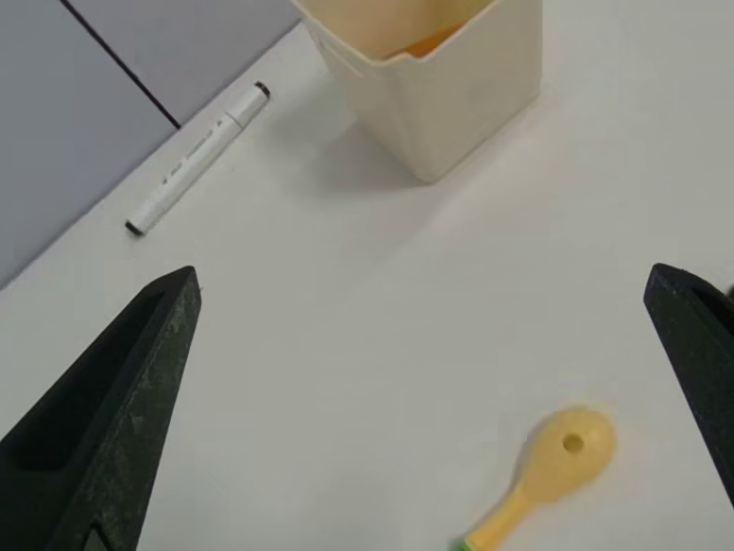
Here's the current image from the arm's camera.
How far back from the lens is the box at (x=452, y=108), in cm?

about 37 cm

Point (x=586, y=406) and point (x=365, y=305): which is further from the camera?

point (x=365, y=305)

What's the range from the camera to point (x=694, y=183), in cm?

about 37 cm

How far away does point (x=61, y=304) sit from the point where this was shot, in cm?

about 47 cm

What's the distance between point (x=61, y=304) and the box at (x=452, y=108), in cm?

about 33 cm

